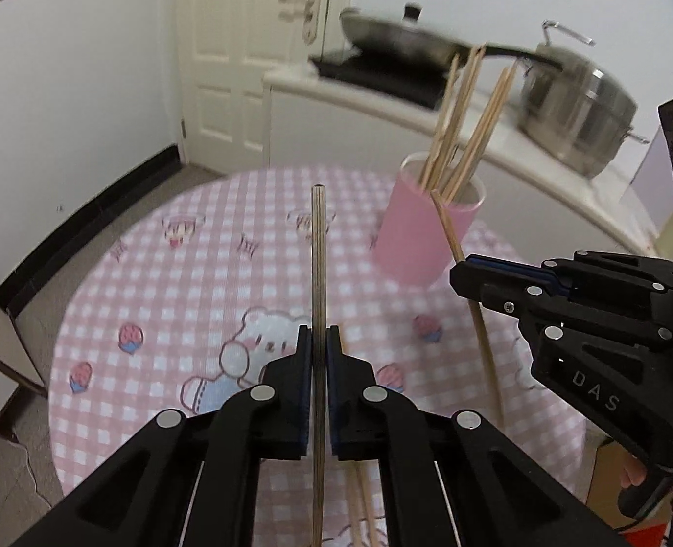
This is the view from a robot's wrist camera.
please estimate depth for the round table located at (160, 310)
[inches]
Roughly 9.6 in.
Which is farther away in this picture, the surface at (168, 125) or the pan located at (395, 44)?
Looks like the surface at (168, 125).
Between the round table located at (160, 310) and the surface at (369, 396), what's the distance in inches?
Around 9.3 in.
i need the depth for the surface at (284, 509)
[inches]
I'd say 6.4 in.
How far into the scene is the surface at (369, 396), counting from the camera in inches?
3.1 in.
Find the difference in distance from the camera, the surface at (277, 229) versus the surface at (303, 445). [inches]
The surface at (277, 229) is 10.2 in farther back.
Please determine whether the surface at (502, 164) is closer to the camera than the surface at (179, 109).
Yes.
